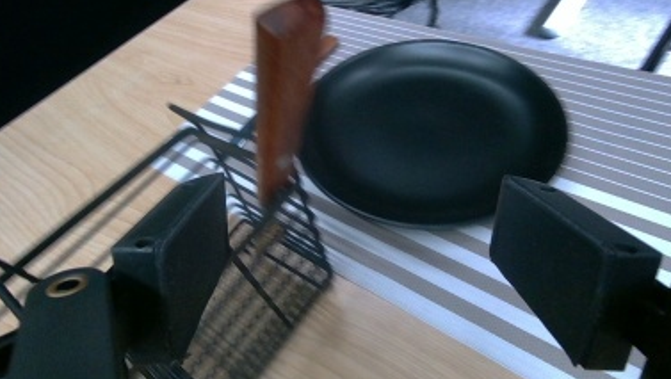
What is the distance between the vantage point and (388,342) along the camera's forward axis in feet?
0.793

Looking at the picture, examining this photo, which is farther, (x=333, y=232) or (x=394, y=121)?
(x=394, y=121)

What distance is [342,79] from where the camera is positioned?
364 mm

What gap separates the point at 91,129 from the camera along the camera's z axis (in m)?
0.403

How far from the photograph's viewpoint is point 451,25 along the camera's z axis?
1.434m

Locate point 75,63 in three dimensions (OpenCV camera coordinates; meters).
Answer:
(-0.634, -0.308, 0.908)

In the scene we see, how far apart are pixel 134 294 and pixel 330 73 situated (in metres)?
0.323

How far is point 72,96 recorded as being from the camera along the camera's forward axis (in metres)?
0.444

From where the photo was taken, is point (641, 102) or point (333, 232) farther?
point (641, 102)

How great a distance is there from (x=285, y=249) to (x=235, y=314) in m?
0.056

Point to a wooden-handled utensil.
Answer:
(285, 93)

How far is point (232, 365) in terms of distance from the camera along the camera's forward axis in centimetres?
24.2

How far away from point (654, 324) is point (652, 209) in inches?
10.29

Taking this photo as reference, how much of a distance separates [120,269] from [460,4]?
1706mm

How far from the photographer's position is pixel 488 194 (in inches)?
10.89

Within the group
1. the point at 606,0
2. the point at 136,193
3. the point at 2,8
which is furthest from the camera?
the point at 606,0

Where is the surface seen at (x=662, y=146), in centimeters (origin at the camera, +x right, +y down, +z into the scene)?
(24.8, -3.3, 30.0)

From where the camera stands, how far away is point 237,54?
0.452 meters
